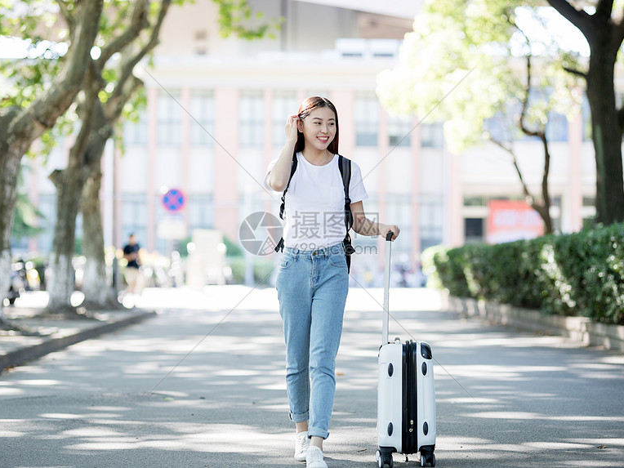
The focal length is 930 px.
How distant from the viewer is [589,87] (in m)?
14.4

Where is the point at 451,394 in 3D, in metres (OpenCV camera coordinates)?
(1.21, 1.40, 8.11)

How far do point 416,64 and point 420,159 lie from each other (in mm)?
24114

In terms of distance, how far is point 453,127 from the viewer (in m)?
25.3

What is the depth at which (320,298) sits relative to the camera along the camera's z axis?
5.13m

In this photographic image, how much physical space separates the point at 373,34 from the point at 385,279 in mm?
49142

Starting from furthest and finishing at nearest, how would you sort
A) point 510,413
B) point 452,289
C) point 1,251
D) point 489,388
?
1. point 452,289
2. point 1,251
3. point 489,388
4. point 510,413

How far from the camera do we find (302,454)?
17.1 ft

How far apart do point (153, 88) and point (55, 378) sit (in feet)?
134

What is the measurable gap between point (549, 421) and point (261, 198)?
41796 millimetres

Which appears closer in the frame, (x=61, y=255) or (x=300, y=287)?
(x=300, y=287)

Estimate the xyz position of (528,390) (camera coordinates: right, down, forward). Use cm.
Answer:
(193, 140, 830)

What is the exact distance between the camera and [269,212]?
46.0 metres

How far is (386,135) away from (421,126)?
202 cm

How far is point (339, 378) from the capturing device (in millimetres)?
9321

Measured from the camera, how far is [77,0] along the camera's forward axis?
16.9 metres

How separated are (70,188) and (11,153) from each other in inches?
150

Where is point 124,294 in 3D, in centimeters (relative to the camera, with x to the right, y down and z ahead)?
(-489, 158, 2430)

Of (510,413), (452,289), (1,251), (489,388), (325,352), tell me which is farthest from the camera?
(452,289)

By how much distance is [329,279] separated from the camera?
5.17 metres

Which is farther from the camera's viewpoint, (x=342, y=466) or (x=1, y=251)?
(x=1, y=251)

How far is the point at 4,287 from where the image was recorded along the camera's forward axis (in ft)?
43.1

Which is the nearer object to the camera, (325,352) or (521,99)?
(325,352)
